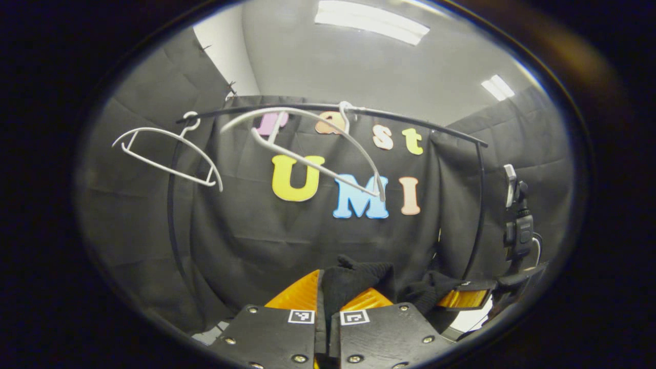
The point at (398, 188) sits 106.0 cm from the camera.
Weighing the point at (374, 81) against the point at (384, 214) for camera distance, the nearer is the point at (384, 214).
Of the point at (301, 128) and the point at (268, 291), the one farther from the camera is the point at (301, 128).
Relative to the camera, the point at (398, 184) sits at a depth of 107.0 cm.
